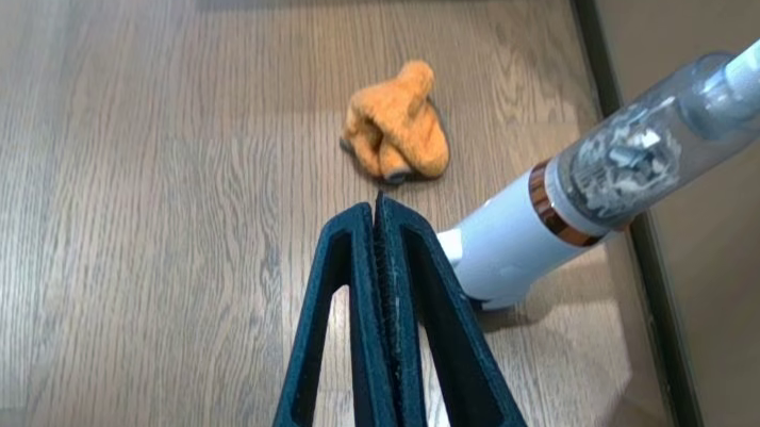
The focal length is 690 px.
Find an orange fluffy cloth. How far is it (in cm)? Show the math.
Location: (390, 134)
Edges: (382, 83), (402, 180)
Apparent size = √((402 - 382)² + (180 - 83)²) = 99 px
Physical size ≈ 10.5 cm
Distance from the camera = focal length × physical size / apparent size = 690 × 10.5 / 99 = 73.2 cm
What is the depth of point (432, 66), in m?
0.832
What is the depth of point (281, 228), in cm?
74.5
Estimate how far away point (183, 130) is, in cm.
79.4
